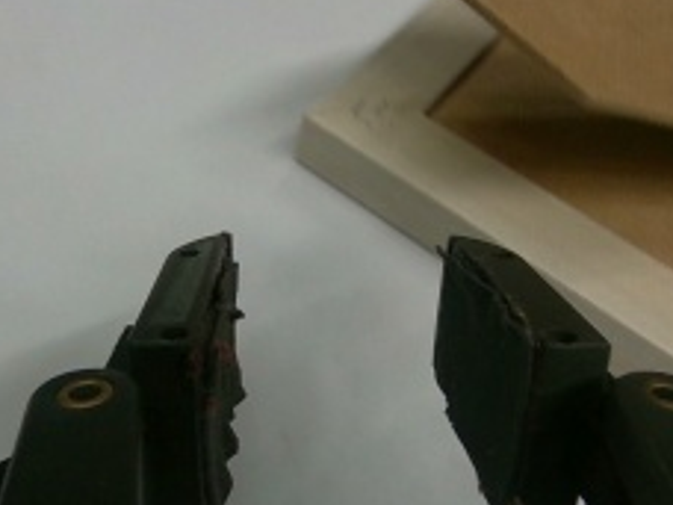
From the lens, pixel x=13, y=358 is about 14cm away.
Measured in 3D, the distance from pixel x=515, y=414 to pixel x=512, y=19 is 9cm.
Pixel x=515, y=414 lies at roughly 8cm from the camera.
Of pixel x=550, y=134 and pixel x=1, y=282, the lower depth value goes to pixel x=1, y=282.
